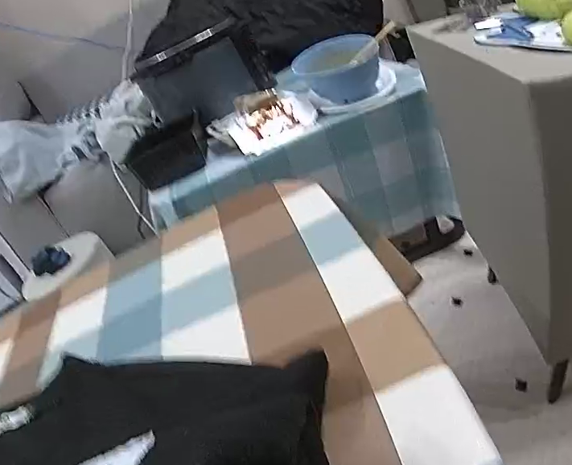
Input: Looking at this photo, would you say the spot at pixel 51,39 is nearer to the camera than the spot at pixel 455,133?
Output: no
Input: What depth does the camera see the spot at pixel 33,22 at (meters)?
Output: 2.0 m
Input: How far is the spot at pixel 347,10 from me, looking through this camera (meters)?
Output: 1.4 m
